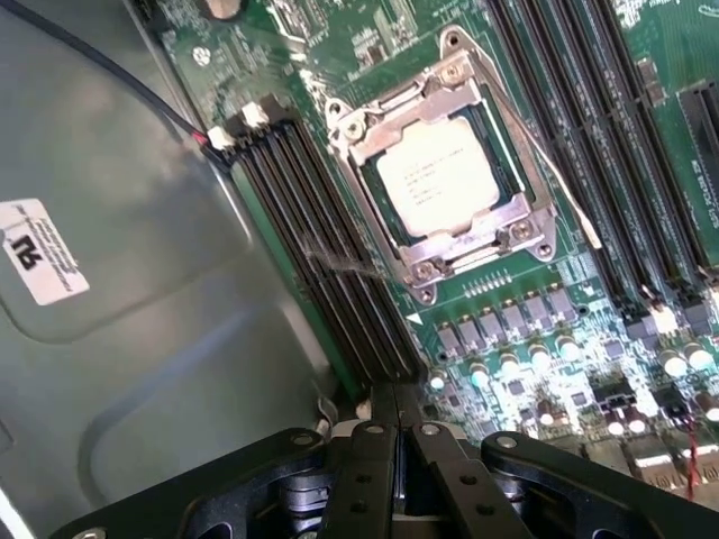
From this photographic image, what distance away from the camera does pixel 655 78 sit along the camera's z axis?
161mm

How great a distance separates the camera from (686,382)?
188 mm

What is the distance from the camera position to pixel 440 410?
0.225 m

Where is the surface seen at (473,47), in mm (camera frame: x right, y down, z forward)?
(45, -90, 173)

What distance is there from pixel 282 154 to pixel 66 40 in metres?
0.089

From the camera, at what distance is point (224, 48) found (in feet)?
0.661

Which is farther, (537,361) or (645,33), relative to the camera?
(537,361)

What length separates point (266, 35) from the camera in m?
0.195

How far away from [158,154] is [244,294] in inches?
2.73

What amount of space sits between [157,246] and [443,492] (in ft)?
0.436

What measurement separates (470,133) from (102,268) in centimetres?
14.2

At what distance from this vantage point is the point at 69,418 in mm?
114

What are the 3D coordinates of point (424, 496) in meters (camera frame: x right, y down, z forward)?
(0.014, 0.048, 0.095)

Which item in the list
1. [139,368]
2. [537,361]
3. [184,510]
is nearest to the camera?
[184,510]

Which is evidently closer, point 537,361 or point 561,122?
point 561,122

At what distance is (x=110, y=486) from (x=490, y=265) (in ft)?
0.525

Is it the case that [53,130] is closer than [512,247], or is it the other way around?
[53,130]

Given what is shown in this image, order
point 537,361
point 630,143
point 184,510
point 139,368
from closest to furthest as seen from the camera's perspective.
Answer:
point 184,510
point 139,368
point 630,143
point 537,361

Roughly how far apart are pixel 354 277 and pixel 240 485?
0.135 m

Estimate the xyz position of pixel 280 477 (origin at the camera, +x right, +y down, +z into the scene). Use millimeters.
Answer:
(-17, 44, 95)

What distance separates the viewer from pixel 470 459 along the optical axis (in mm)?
93

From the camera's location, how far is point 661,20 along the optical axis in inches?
6.13

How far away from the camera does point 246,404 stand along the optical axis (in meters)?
0.177
